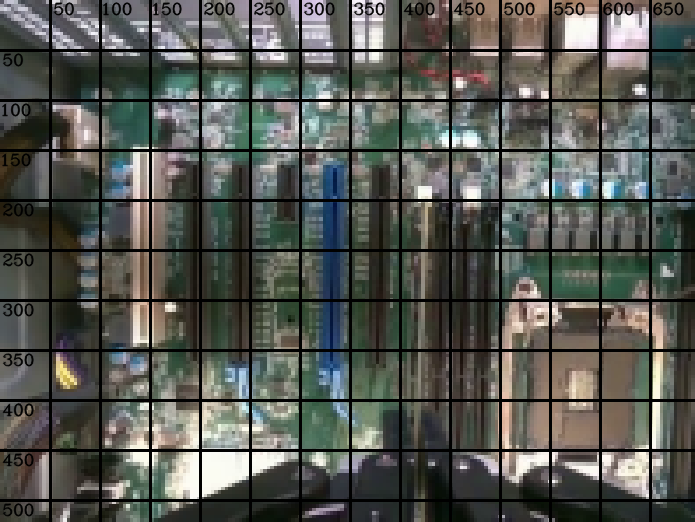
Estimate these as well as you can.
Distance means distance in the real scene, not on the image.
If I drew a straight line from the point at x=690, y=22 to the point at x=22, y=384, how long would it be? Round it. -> 31 cm.
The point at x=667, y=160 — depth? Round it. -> 23 cm.
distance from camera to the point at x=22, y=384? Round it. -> 21 cm.
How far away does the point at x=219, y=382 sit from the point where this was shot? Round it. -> 23 cm.
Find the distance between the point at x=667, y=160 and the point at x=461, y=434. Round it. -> 16 cm.
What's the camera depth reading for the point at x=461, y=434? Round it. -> 23 cm.
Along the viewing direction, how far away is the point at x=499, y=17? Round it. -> 21 cm.
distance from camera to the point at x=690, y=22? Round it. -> 21 cm.
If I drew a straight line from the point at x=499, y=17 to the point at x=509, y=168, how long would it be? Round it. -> 6 cm.
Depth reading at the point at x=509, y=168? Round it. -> 23 cm.
